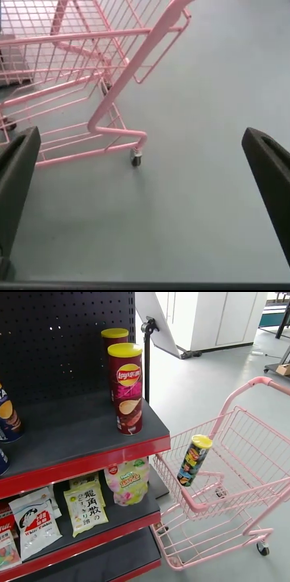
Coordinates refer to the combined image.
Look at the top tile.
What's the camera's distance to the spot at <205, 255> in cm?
116.2
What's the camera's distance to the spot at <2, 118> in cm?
99.2
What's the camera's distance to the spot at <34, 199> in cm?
100.2
